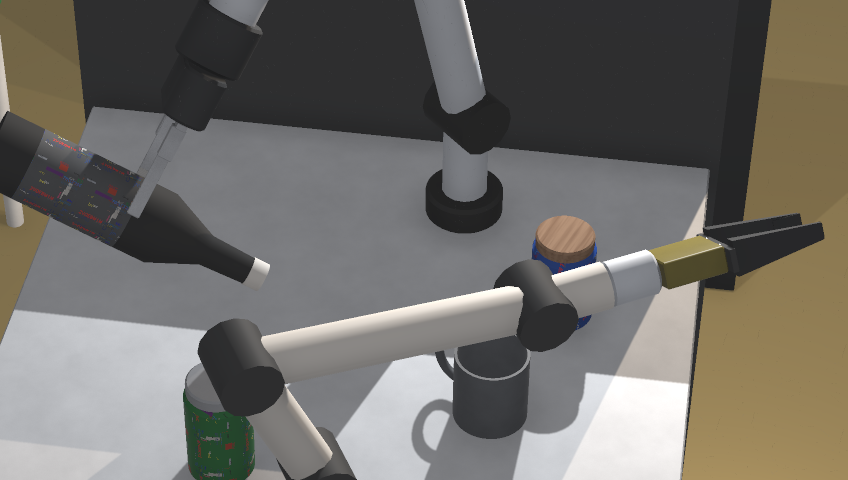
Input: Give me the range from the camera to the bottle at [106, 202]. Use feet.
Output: 7.9
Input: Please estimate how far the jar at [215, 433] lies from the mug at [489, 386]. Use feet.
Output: 0.9
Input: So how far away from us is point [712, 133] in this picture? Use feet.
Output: 9.2
